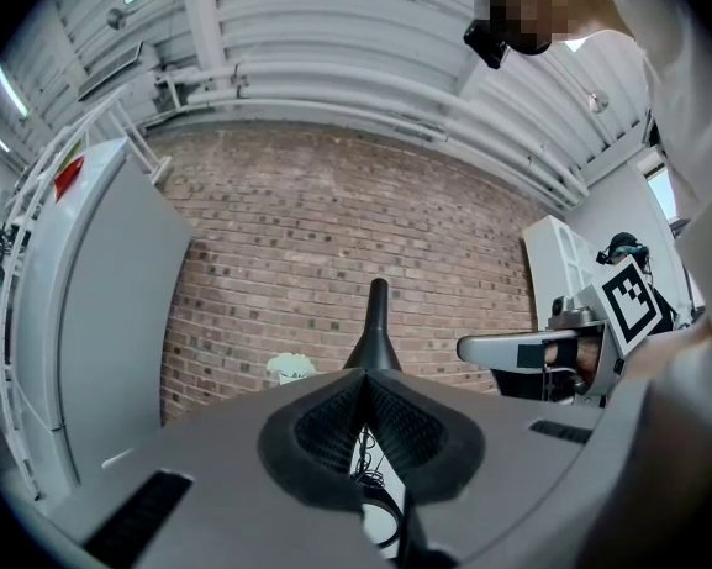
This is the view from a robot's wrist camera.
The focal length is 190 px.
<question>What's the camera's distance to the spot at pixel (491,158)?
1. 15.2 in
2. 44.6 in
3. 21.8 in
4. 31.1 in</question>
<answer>2. 44.6 in</answer>
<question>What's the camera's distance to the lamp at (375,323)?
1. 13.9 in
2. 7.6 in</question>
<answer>1. 13.9 in</answer>
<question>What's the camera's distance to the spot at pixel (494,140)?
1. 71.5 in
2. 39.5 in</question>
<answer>2. 39.5 in</answer>
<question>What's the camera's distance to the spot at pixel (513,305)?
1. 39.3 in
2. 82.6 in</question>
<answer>1. 39.3 in</answer>
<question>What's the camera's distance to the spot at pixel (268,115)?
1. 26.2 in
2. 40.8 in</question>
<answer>2. 40.8 in</answer>
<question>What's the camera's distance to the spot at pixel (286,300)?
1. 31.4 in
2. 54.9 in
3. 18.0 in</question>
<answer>1. 31.4 in</answer>
